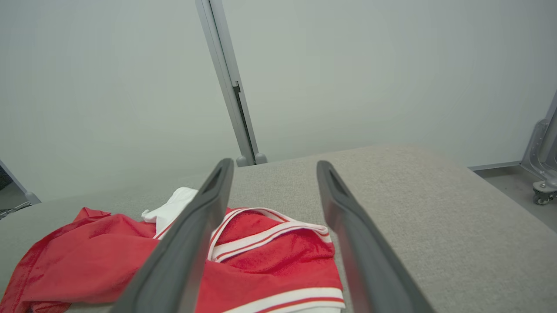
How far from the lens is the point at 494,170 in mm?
728

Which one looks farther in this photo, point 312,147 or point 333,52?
point 312,147

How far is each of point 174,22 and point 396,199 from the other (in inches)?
26.87

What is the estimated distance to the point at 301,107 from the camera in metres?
0.68

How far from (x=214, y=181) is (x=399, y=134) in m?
0.76

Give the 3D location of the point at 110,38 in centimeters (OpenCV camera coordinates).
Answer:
(-48.3, -33.4, 59.4)

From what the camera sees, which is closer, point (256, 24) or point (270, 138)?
point (256, 24)

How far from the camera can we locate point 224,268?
0.22 meters

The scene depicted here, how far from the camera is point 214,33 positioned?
1.935 ft

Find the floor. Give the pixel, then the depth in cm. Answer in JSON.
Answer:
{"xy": [509, 182], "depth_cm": 68.8}

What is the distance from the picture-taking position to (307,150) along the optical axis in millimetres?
748

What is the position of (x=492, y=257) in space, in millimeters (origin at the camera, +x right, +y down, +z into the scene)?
(229, 111, 214)

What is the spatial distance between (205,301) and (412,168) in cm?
36.3

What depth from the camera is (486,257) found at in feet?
0.71

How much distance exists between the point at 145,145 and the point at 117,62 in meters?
0.28

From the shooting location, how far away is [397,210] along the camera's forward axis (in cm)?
28.8

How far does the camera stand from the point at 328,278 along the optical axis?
21.4 centimetres

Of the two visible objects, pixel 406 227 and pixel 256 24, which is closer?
pixel 406 227
